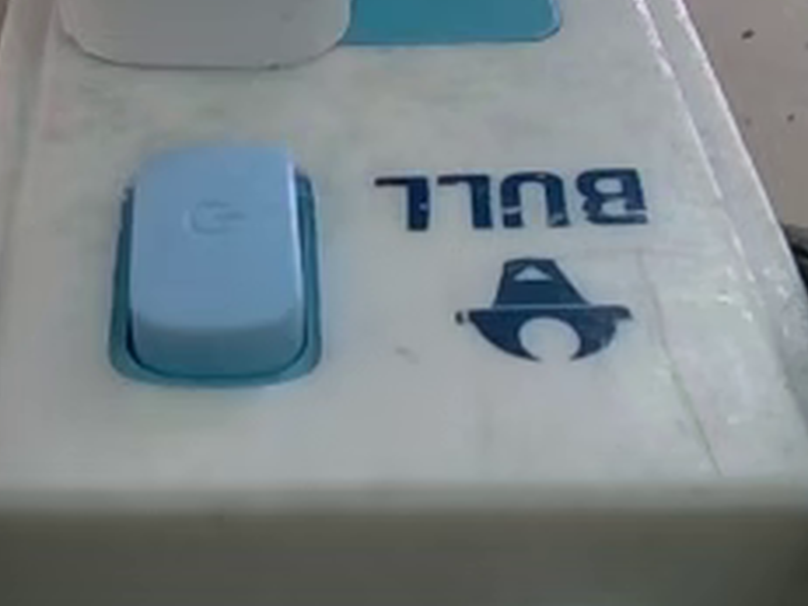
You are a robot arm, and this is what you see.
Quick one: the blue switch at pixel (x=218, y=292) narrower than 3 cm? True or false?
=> True
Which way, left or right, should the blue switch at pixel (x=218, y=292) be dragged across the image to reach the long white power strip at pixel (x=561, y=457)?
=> right
